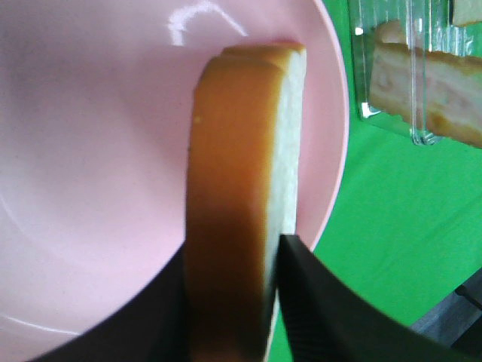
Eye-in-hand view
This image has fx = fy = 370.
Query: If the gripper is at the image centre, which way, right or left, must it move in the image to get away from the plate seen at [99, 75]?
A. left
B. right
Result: B.
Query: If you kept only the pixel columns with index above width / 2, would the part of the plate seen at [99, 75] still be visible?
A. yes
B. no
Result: B.
